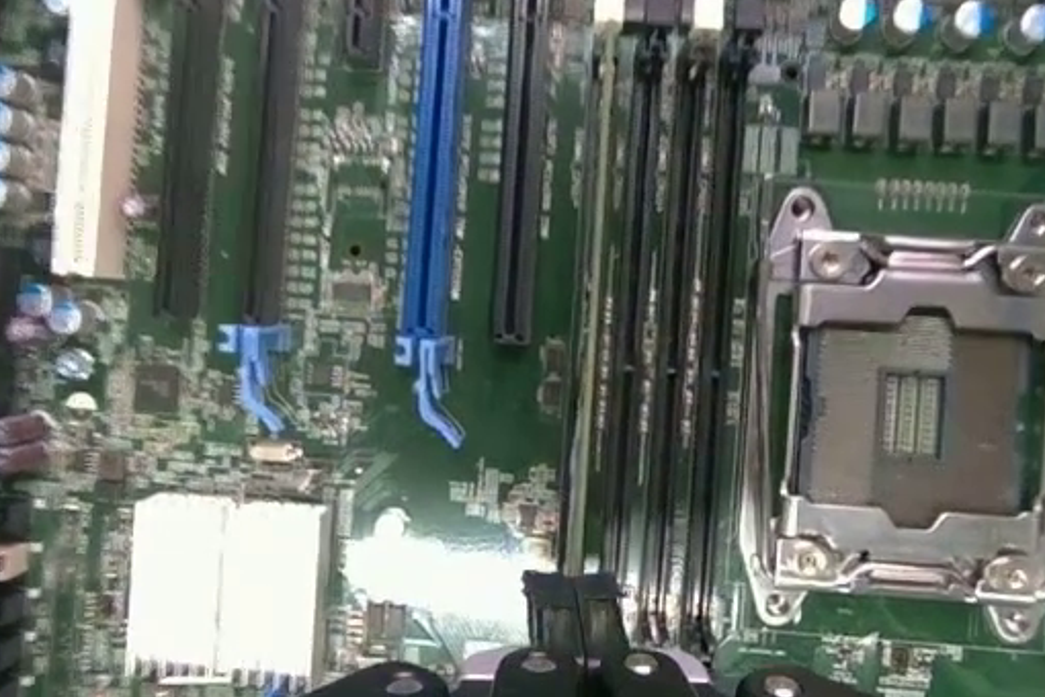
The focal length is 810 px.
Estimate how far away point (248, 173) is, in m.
0.198
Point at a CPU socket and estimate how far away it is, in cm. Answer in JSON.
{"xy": [914, 445], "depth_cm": 18.7}
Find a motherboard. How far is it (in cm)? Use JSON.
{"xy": [601, 183], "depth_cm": 19.3}
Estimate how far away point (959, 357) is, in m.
0.187
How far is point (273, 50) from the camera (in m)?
0.196
